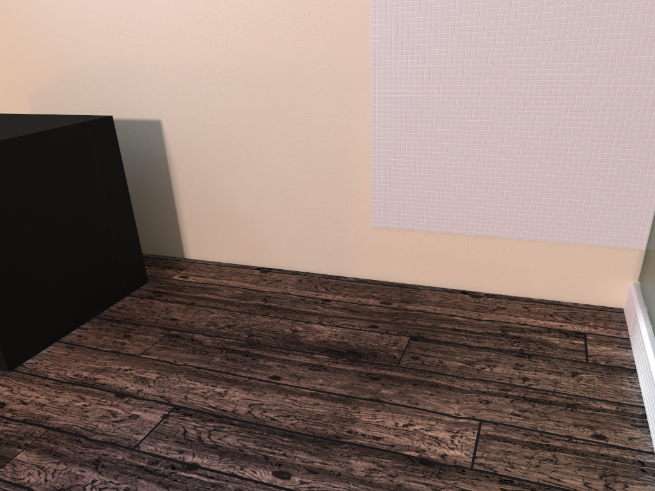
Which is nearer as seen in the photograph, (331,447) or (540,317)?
(331,447)

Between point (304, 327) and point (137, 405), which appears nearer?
point (137, 405)

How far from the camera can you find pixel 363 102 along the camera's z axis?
226cm

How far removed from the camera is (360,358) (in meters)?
2.00

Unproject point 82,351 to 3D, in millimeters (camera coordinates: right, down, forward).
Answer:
(-910, 312, 2109)

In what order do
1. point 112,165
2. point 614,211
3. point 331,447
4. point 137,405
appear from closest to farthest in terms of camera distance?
point 331,447 < point 137,405 < point 614,211 < point 112,165

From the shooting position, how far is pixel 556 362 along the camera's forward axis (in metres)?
1.93

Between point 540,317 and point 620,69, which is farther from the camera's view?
point 540,317

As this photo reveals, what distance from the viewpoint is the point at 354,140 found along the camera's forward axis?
234 centimetres

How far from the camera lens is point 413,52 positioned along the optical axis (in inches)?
83.5

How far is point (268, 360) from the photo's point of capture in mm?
2010

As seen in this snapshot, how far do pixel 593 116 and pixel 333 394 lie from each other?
1328 mm

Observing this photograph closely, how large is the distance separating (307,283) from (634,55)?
5.02 feet

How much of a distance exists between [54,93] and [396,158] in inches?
67.7

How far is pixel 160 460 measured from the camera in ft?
5.17

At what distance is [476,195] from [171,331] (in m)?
1.32

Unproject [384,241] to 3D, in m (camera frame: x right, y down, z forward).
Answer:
(0.25, -0.12, 2.50)

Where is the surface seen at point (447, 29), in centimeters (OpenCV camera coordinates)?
(43, -87, 205)

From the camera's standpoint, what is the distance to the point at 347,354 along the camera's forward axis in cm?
203

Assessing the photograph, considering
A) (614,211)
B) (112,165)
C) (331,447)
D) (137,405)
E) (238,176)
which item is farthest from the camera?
(238,176)

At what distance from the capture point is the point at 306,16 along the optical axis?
7.24 feet

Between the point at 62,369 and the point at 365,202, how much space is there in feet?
4.43

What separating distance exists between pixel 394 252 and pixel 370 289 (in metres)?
0.20
